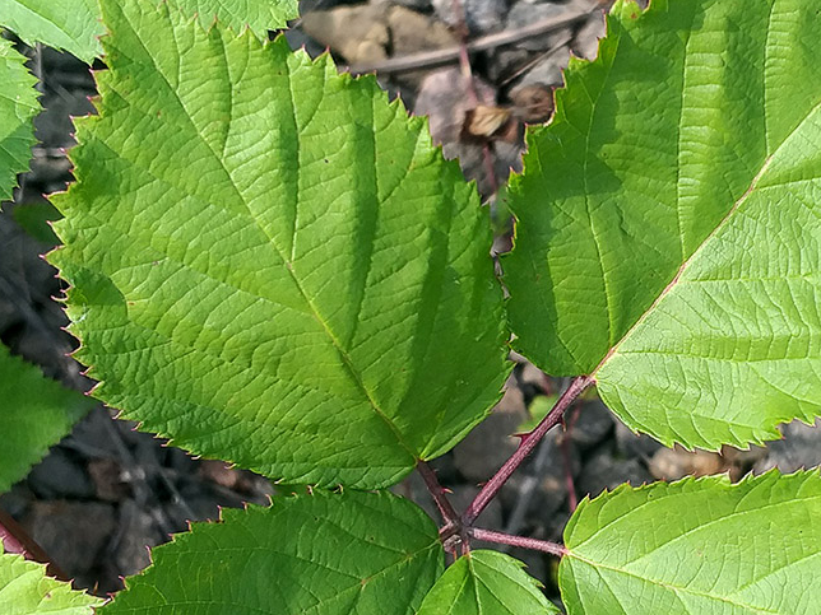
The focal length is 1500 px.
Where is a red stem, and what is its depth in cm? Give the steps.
Location: (528, 446)
Endpoints: (465, 522), (589, 376)
Size in pixels = √((589 − 465)² + (522 − 376)²) = 192 px
Physical size ≈ 3.0 cm
Distance = focal length × physical size / size in pixels = 1500 × 3.0 / 192 = 23.4 cm
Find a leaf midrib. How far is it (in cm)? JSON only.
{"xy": [771, 161], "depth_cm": 22.6}
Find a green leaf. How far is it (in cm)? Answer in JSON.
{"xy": [766, 176], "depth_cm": 22.6}
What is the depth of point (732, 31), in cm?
21.9
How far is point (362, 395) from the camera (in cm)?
22.6
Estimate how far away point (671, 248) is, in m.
0.229
